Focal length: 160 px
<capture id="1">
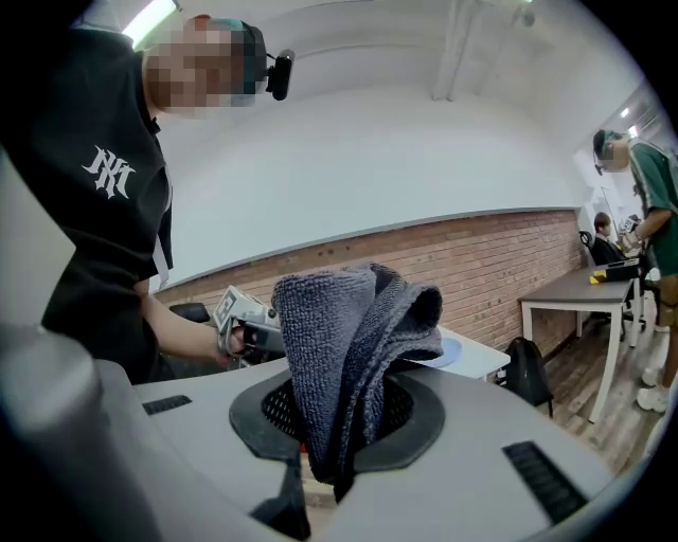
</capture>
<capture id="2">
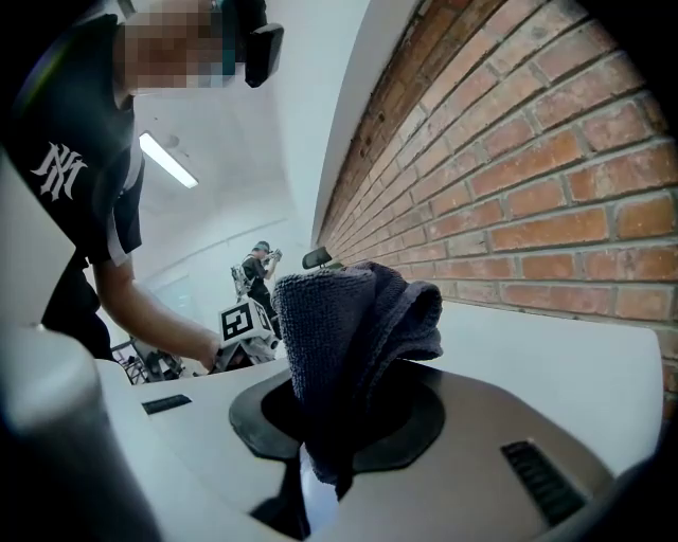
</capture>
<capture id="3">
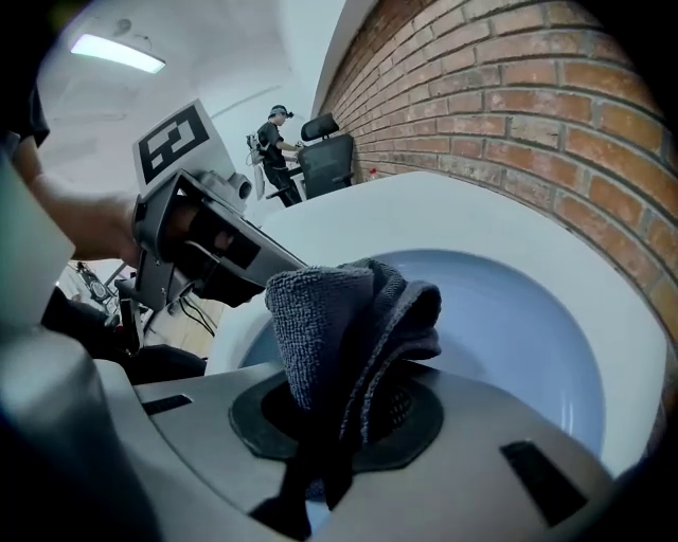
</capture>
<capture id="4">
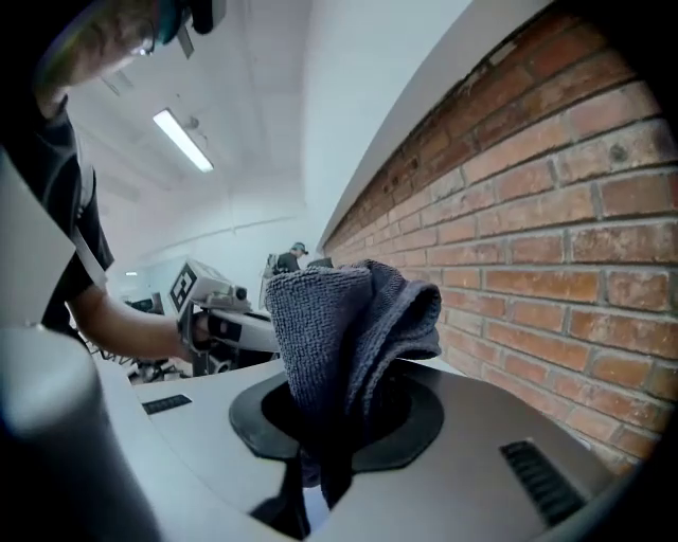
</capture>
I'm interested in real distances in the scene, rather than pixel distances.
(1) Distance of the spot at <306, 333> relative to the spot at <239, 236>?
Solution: 2877 millimetres.
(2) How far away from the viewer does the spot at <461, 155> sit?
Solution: 260 millimetres.
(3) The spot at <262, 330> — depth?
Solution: 152 millimetres.
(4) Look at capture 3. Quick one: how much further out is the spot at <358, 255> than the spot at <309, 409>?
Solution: 166 millimetres.
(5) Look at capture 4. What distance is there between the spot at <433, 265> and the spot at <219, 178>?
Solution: 3329 millimetres.
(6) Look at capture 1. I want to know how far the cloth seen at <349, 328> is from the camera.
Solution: 69 millimetres.
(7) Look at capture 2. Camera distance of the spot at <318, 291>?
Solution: 62 millimetres.
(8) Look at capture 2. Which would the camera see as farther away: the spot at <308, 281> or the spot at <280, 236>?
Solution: The spot at <280, 236>.
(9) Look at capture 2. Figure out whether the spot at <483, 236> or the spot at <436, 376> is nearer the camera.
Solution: The spot at <436, 376>.
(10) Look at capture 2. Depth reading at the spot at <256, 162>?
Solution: 2117 millimetres.
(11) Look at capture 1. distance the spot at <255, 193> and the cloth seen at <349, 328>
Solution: 1369 millimetres.
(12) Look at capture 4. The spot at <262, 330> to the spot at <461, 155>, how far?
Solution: 491 millimetres.
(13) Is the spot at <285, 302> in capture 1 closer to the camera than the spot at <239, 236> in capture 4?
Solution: Yes.
